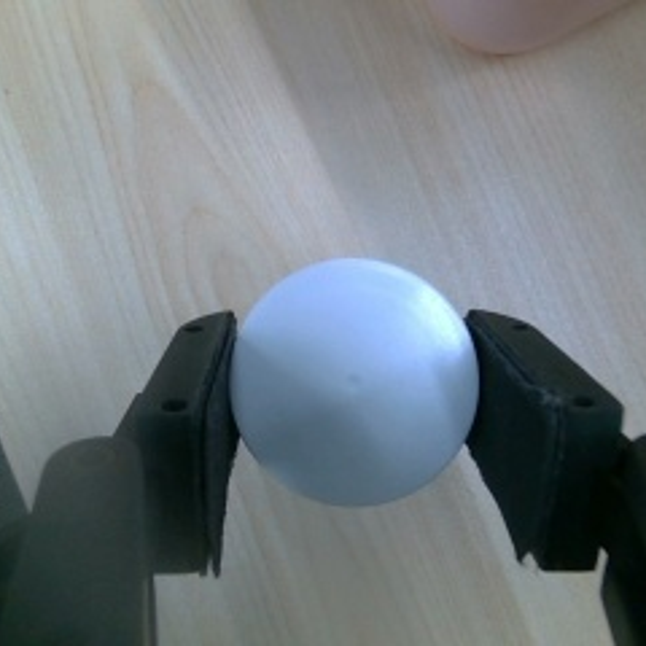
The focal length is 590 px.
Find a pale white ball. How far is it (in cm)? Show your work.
Location: (353, 386)
Opposite edges: (232, 382), (477, 382)
Size in the image = 477 − 232 = 245 px
True size ≈ 3.8 cm
Distance = focal length × true size / size in the image = 590 × 3.8 / 245 = 9.2 cm
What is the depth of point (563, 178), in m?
0.147
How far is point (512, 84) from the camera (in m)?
0.147
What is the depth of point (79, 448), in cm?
7.1
